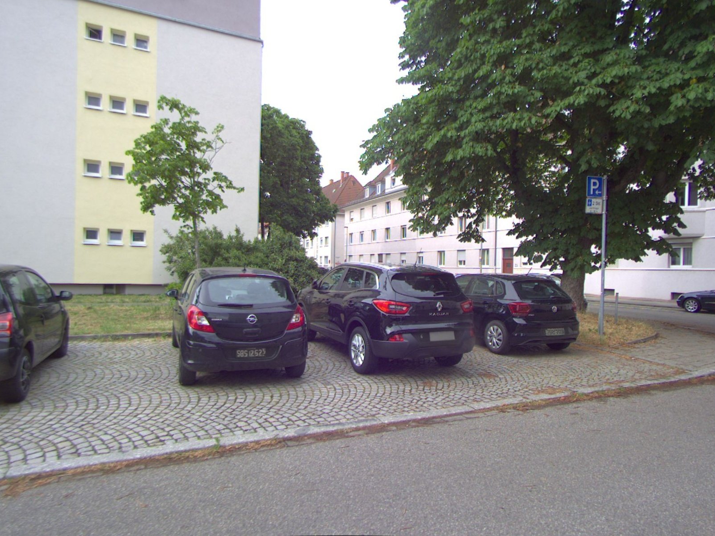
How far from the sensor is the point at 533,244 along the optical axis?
41.5 ft

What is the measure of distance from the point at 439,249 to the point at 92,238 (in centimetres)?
3257

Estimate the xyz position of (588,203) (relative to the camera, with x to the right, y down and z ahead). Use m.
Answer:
(4.91, -1.33, 9.52)

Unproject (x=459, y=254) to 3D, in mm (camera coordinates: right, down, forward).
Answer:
(9458, -1222, 41213)

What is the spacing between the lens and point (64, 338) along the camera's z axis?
7824 millimetres

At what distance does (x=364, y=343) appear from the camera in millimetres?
6345

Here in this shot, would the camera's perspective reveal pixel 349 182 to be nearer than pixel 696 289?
No

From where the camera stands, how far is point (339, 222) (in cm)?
7085

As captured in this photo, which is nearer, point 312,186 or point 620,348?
point 620,348

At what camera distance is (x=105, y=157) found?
18.6 meters

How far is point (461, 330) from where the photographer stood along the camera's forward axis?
20.9 ft

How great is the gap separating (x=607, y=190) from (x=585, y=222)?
42.3 inches

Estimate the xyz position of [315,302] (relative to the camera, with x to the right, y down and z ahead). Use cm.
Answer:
(-56, 44, 584)

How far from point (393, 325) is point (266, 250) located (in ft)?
45.9

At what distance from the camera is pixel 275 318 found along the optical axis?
18.9ft

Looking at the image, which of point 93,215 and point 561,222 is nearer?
point 561,222

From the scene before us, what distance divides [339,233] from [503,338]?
63271 mm

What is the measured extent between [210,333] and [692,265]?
26961mm

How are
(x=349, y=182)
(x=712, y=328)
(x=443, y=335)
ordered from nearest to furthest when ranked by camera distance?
(x=443, y=335) → (x=712, y=328) → (x=349, y=182)

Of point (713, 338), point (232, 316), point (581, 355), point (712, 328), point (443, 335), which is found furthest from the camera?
point (712, 328)

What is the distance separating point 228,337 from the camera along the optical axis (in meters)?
5.35

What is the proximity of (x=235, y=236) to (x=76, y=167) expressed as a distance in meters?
7.11

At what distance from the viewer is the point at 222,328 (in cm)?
540
